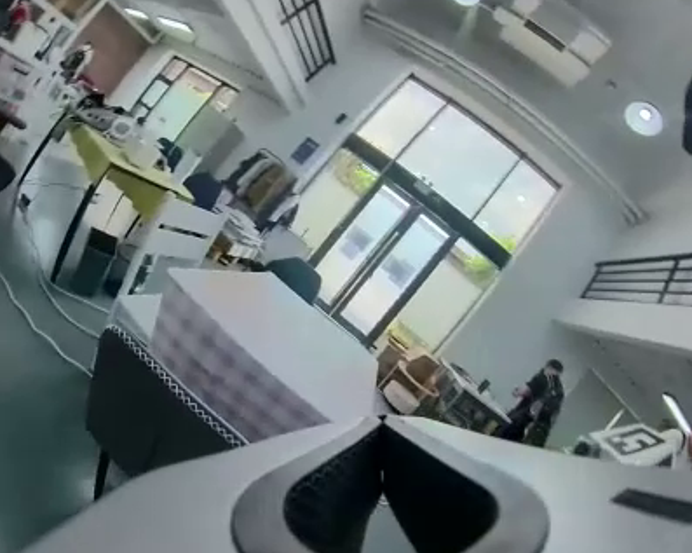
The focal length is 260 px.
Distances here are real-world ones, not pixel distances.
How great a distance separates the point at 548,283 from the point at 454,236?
1670 mm

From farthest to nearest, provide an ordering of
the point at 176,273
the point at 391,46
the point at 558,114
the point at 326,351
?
the point at 391,46 → the point at 558,114 → the point at 326,351 → the point at 176,273

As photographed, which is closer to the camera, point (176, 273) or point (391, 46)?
point (176, 273)

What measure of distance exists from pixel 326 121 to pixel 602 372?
628.1 cm

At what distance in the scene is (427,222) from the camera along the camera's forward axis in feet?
13.100

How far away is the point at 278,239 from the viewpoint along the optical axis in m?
3.882

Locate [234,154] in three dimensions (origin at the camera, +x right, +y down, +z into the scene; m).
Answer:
(-1.976, -2.127, 4.337)

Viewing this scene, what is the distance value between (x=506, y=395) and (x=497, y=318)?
123.8cm

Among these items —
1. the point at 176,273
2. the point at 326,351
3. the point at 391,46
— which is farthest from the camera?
the point at 391,46

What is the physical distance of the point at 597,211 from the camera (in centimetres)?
321.6

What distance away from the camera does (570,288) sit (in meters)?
3.259

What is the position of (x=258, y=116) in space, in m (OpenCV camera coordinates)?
(-1.601, -2.850, 4.314)

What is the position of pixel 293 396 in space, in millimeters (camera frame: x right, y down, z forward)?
(-128, 281, 588)

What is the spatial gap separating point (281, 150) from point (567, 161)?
4818 mm

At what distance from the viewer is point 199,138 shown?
13.278 ft

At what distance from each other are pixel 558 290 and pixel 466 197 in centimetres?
208.9

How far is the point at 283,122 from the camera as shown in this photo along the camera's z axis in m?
4.214

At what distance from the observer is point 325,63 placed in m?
4.045

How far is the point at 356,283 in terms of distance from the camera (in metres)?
4.133

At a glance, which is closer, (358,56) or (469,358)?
(469,358)

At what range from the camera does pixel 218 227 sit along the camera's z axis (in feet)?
3.840

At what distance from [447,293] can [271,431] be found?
370.6 cm
